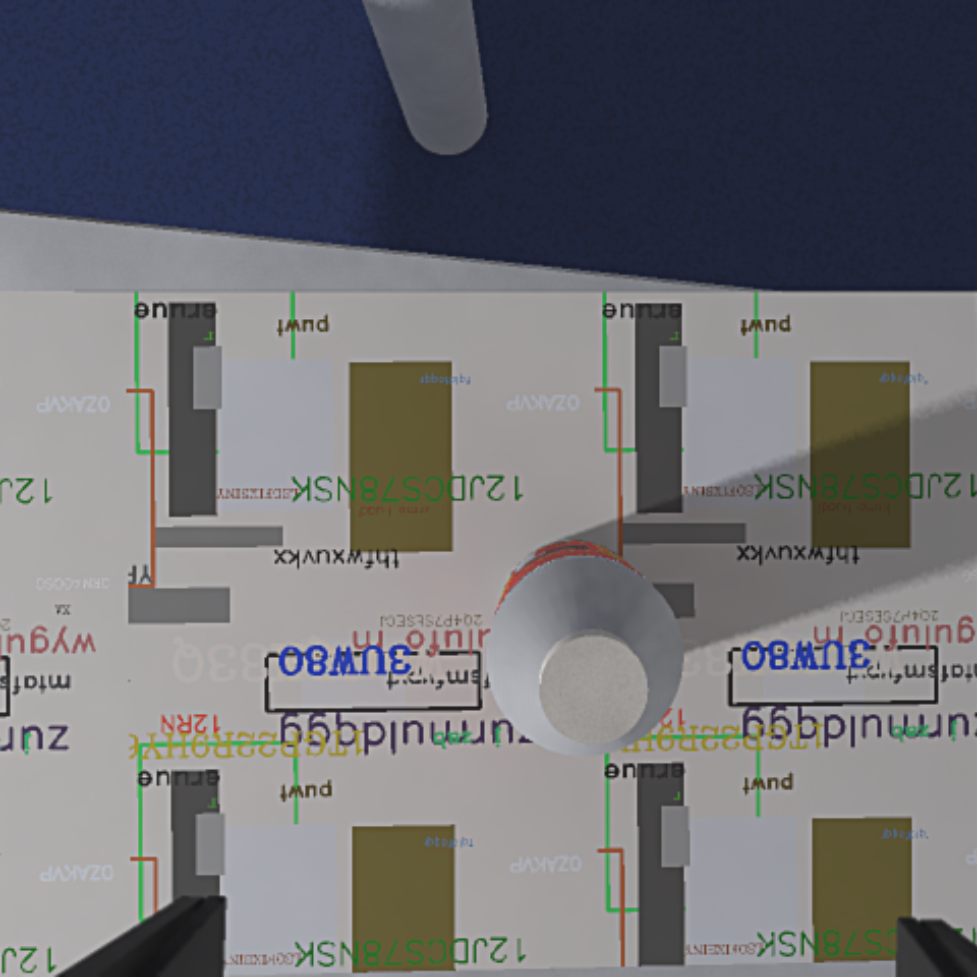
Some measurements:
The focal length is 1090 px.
> Which way should the end effector shift to line up with the point at (483, 902), left or right?
My answer: left.
> If we only count the gripper's forward direction, how far is the bottle from the fingertips?
180 mm from the fingertips.
> how far r the fingers from the point at (552, 855)
It's 381 mm.
> what's the forward distance to the point at (483, 902) from the fingertips along the gripper's pointing direction
Roughly 364 mm.
> what correction lines the end effector up with the bottle? horizontal and vertical
Move the gripper 5 mm to the right and 5 mm up.
